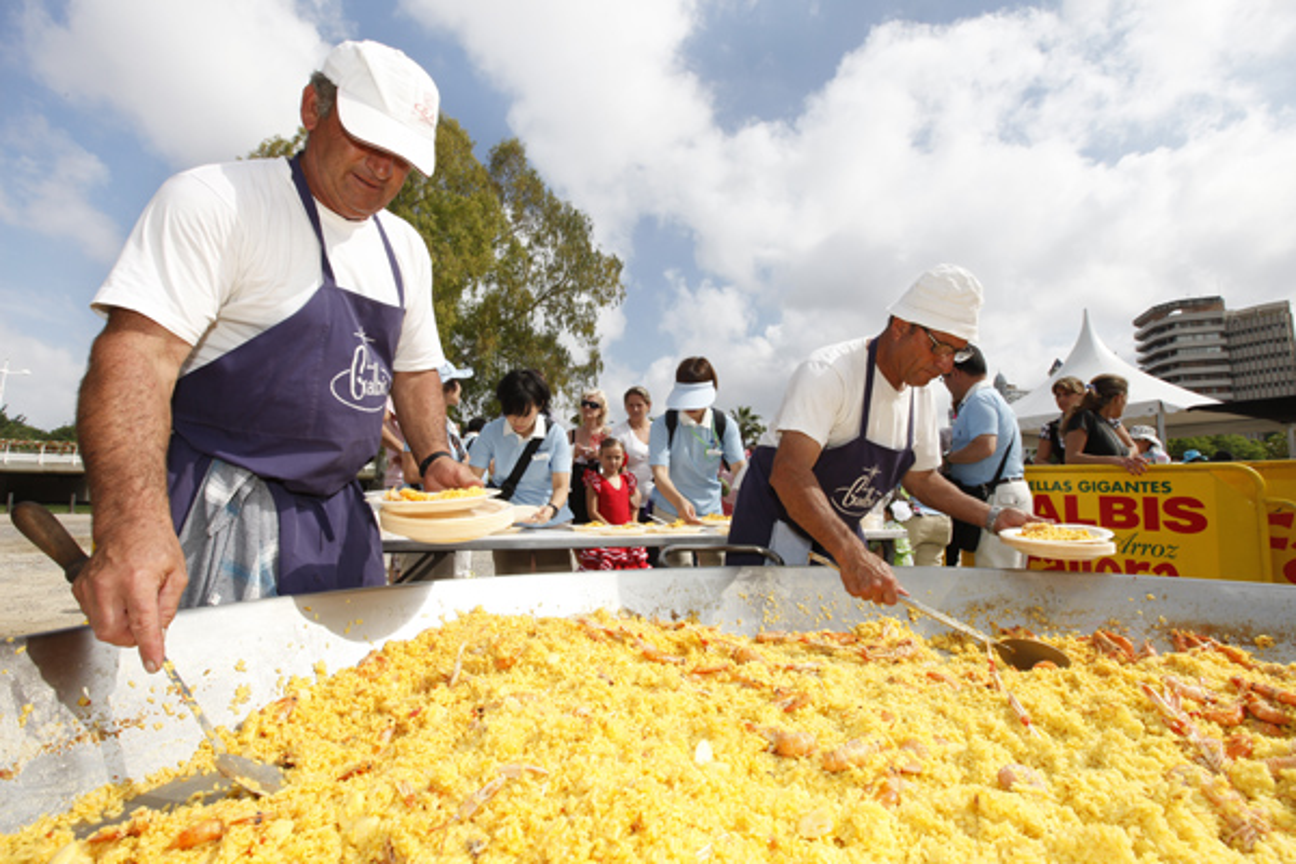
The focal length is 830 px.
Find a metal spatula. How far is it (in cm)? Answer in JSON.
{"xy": [72, 567], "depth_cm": 97.1}
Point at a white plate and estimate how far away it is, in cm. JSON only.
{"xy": [452, 523], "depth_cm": 133.9}
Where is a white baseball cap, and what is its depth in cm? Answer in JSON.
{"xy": [385, 100], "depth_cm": 135.4}
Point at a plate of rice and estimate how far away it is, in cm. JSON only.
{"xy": [435, 500], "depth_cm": 134.8}
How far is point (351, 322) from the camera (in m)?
1.39
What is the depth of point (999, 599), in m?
1.62
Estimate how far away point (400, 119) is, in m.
1.38
